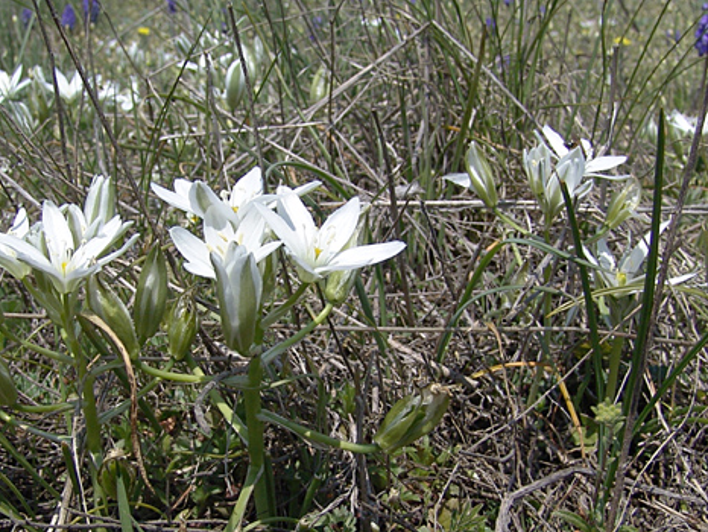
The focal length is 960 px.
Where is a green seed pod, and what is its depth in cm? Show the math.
Pixel: (151, 295)
Endpoints: (145, 341), (157, 248)
Apparent size = √((157 − 145)² + (341 − 248)²) = 94 px
Physical size ≈ 2.1 cm
Distance from the camera = focal length × physical size ÷ apparent size = 960 × 2.1 ÷ 94 = 21.4 cm
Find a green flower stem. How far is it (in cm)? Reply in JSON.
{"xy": [260, 467], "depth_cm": 22.7}
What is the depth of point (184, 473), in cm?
27.3
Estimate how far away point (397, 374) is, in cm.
28.6
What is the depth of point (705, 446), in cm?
28.7
